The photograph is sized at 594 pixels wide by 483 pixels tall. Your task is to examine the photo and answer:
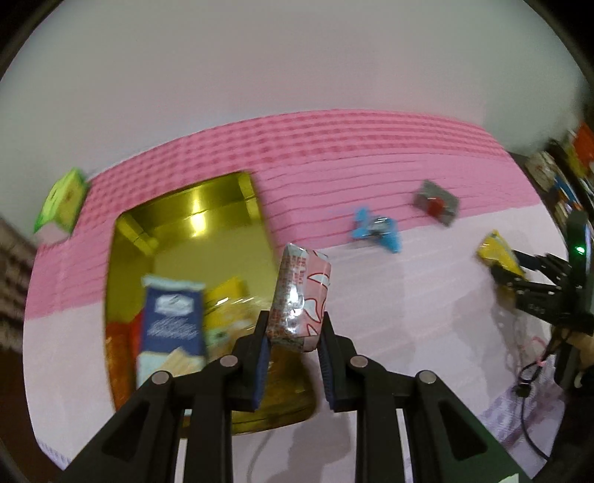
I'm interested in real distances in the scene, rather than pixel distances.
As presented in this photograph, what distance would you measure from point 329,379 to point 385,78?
0.487 meters

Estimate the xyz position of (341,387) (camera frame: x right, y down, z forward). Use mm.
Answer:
(17, 46, 69)

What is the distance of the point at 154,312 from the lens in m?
0.158

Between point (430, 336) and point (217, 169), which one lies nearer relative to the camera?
point (430, 336)

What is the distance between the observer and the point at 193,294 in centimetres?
18.3

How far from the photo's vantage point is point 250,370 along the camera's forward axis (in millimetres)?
75

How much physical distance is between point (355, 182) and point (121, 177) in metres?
0.404

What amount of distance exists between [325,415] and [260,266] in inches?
6.10

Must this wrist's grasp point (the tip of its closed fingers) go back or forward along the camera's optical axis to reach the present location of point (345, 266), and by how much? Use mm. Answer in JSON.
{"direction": "forward", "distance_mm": 95}

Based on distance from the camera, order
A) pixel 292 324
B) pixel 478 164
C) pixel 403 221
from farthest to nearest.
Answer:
pixel 478 164
pixel 403 221
pixel 292 324

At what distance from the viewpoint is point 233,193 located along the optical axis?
248 millimetres

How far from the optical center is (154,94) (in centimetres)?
26.3

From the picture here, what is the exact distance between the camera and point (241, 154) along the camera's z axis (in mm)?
313

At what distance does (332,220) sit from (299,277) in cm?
15.9

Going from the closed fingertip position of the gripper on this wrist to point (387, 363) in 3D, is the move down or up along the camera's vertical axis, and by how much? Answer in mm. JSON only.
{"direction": "down", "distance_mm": 63}

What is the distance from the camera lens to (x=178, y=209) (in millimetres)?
242

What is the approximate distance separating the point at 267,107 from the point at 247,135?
75 millimetres

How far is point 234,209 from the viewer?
260 millimetres

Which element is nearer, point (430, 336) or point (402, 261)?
point (430, 336)

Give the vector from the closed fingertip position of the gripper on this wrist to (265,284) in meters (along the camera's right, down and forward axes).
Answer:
(-0.026, -0.008, 0.088)

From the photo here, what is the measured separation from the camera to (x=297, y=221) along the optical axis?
0.822 feet

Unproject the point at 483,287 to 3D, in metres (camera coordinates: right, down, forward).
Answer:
(0.233, 0.038, 0.205)

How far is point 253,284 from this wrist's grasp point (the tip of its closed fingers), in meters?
0.097

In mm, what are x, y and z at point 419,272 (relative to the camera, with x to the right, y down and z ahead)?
(137, 17, 219)

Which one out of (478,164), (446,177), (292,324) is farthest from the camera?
(478,164)

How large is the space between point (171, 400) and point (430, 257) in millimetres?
264
